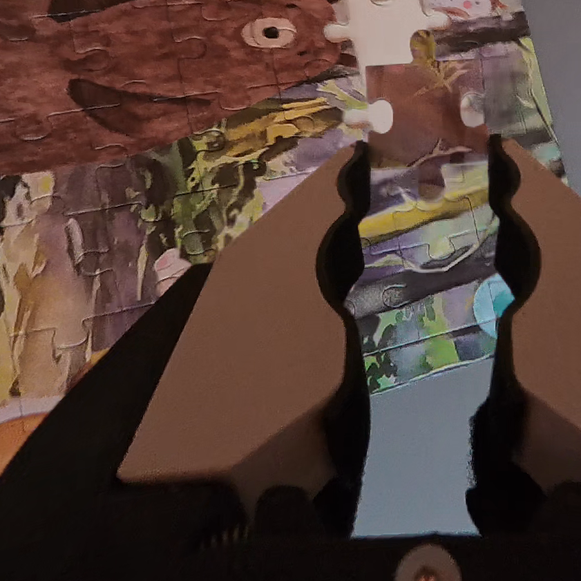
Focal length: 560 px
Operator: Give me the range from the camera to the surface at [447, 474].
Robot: It's about 207 millimeters away.
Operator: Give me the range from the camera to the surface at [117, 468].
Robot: It's about 75 millimeters away.
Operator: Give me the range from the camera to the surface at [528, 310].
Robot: It's about 79 millimeters away.
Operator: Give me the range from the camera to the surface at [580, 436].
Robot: It's about 63 millimeters away.
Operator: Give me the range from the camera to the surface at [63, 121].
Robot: It's about 203 millimeters away.
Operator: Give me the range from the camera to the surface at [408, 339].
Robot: It's about 205 millimeters away.
